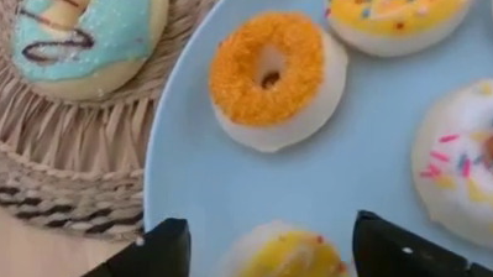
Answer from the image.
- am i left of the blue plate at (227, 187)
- no
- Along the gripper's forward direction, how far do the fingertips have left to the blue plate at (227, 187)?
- 2.6 cm
